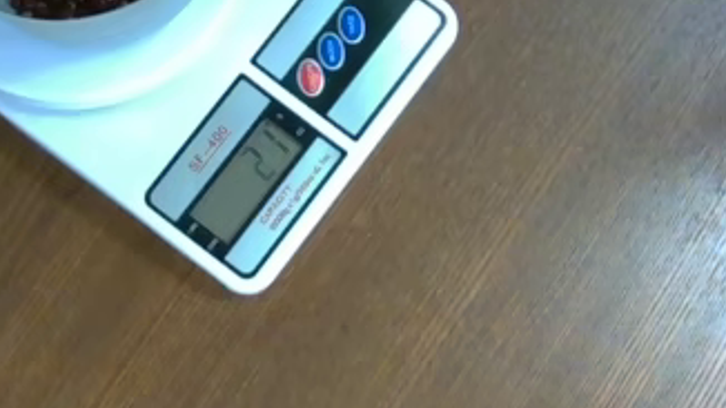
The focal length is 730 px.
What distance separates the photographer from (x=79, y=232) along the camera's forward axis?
302mm

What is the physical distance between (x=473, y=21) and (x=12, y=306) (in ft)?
0.789

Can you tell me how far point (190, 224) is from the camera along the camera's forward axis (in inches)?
11.37

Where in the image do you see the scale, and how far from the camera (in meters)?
[288, 128], 0.305 meters

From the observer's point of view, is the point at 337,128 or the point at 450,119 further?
the point at 450,119

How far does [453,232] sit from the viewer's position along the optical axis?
0.321 meters

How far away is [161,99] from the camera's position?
0.970 ft

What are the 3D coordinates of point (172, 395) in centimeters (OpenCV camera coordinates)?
(-7.9, 8.0, 29.0)

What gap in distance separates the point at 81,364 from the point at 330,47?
0.561 feet

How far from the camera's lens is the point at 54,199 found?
0.304 meters

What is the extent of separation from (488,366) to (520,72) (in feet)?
0.426

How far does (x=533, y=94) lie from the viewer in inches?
13.40

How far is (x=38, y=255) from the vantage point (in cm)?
29.7

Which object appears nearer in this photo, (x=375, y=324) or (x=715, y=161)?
(x=375, y=324)

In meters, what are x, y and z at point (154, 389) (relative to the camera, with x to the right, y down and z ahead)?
(-0.087, 0.077, 0.289)

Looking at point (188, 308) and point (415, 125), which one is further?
point (415, 125)

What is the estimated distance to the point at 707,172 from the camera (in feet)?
1.116

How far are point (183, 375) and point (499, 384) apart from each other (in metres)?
0.131
